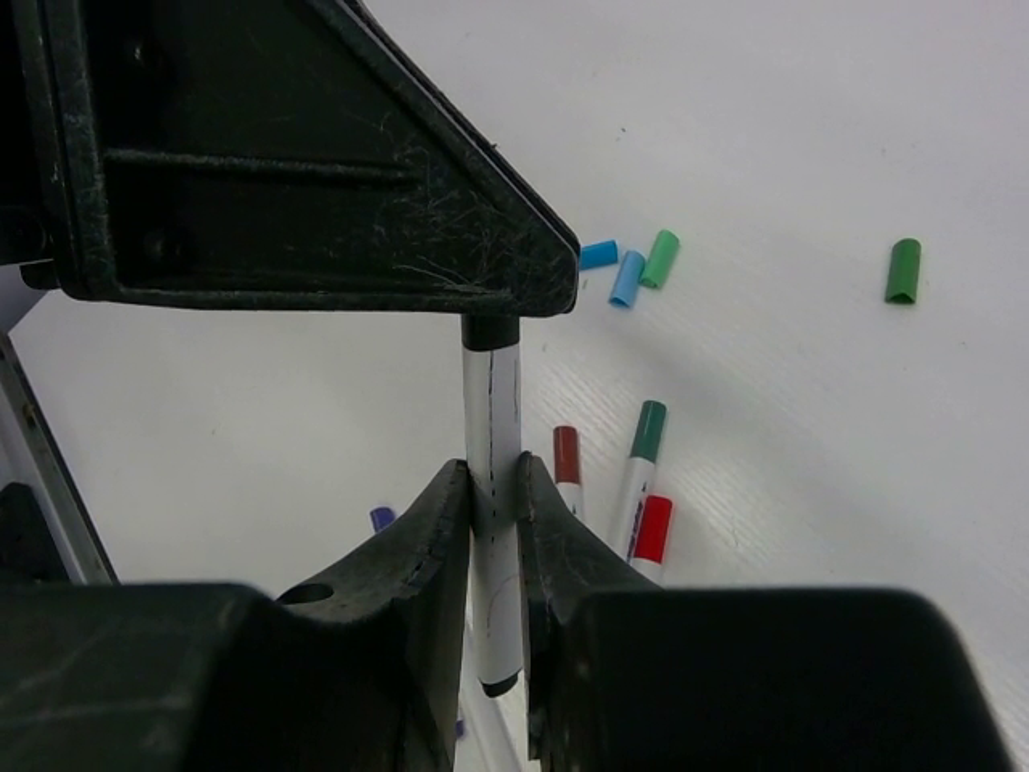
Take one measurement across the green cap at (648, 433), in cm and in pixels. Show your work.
True span: about 2.8 cm
Endpoints: (643, 457), (656, 402)
Apparent span = sqrt((656 - 643)^2 + (457 - 402)^2) = 57 px
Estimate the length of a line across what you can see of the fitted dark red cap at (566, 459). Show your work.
True span: about 2.9 cm
Endpoints: (566, 427), (566, 481)
Apparent span = 481 - 427 = 54 px
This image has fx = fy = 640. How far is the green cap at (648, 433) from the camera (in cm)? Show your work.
Distance = focal length * true span / apparent span = 640 * 2.8 / 57 = 31.4 cm
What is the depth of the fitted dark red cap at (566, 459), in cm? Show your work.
Distance = focal length * true span / apparent span = 640 * 2.9 / 54 = 34.4 cm
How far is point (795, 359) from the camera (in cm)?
30.6
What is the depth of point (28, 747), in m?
0.03
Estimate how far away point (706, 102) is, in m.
0.38
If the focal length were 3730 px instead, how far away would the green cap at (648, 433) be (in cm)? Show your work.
Distance = focal length * true span / apparent span = 3730 * 2.8 / 57 = 183.2 cm
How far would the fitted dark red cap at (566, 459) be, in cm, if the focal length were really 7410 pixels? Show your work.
Distance = focal length * true span / apparent span = 7410 * 2.9 / 54 = 397.9 cm
